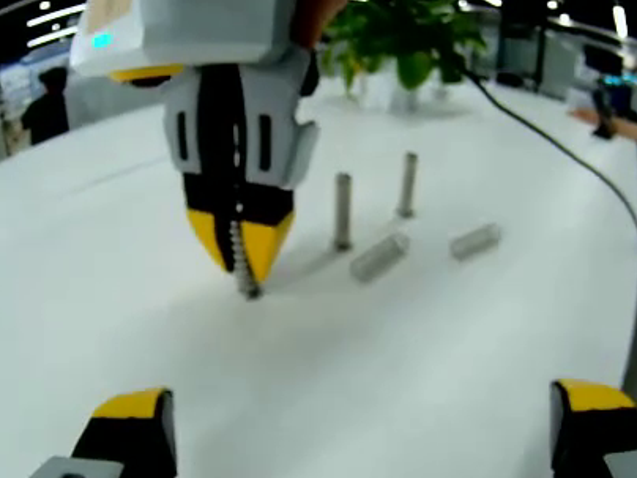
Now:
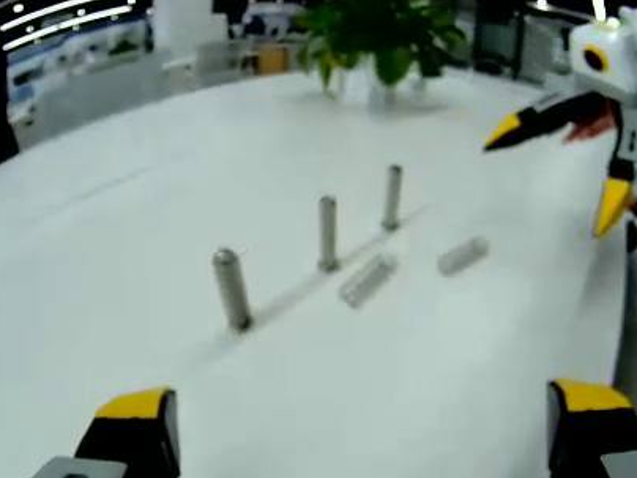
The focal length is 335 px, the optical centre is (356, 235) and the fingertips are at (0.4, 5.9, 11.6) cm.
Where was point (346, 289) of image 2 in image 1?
[357, 266]
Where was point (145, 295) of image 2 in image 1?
[156, 270]
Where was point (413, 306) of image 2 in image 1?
[424, 286]
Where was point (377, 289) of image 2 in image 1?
[389, 268]
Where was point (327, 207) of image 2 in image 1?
[341, 184]
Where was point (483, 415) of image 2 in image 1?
[490, 398]
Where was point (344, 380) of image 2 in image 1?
[350, 352]
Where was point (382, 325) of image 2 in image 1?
[392, 304]
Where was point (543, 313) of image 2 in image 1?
[554, 300]
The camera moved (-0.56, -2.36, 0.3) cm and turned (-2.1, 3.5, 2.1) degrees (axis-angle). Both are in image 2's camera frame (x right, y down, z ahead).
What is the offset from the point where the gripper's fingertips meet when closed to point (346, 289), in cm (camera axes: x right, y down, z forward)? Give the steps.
Match in image 1: (357, 266)
Lens distortion: small
Corrected for the turn = (357, 266) rotated by (2.1, -3.5, -2.1) degrees = (337, 254)
Shift in y = 254 − 289 = -35 px
Pixels from centre = 254 − 235 = 19 px
Depth = (focal length × move down − pixels from centre × move ahead) / shift = (335 × (-2.36) − 19 × 0.3) / (-35) = (-790.6 − 5.7) / (-35) = -796.3 / (-35) = 22.8 cm
Right of the camera = (x − centre x) × depth / focal length = (346 − 356) × 22.8 / 335 = -0.7 cm
Down from the camera = (y − centre y) × depth / focal length = (289 − 235) × 22.8 / 335 = 3.7 cm
Offset = (right, down, depth) − fingertips = (-0.7, 3.7, 22.8) − (0.4, 5.9, 11.6) = (-1.1, -2.2, 11.2) cm
Between the fingers? no
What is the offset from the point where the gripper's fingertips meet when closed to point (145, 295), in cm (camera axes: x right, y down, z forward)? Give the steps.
Match in image 1: (156, 270)
Lens distortion: too large to triangulate
Depth by eye ≈ 21.6 cm
Right of the camera ≈ -16.0 cm
Down from the camera ≈ 4.6 cm
Offset = (right, down, depth) − fingertips = (-16.0, 4.6, 21.6) − (0.4, 5.9, 11.6) = (-16.4, -1.3, 10.0) cm
Between the fingers? no
